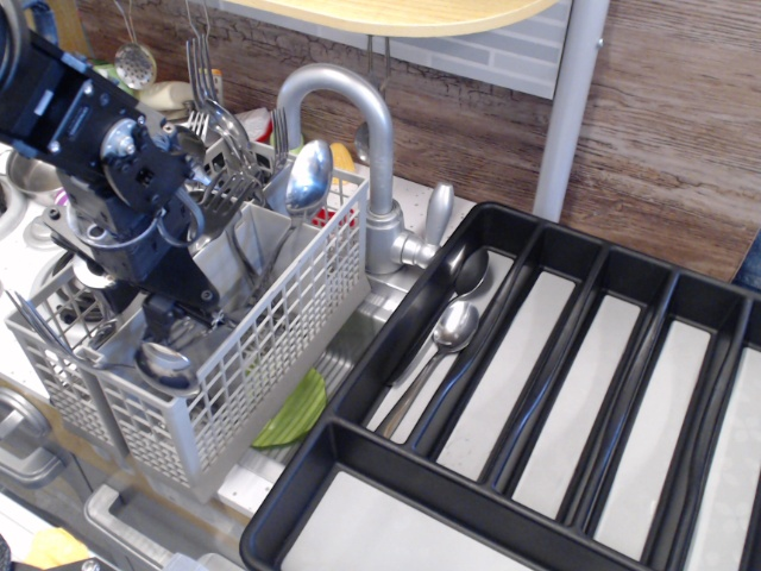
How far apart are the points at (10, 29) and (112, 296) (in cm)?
23.2
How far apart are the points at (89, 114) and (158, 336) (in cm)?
18.8
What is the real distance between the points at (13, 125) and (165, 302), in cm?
16.0
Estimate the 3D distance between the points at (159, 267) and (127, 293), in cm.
7.0
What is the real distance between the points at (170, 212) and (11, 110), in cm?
13.3
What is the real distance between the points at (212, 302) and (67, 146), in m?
0.131
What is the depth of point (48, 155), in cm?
23.9
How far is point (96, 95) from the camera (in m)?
0.245
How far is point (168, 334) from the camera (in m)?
0.403
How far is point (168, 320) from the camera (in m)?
0.380
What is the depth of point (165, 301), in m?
0.374
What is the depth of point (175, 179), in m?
0.317
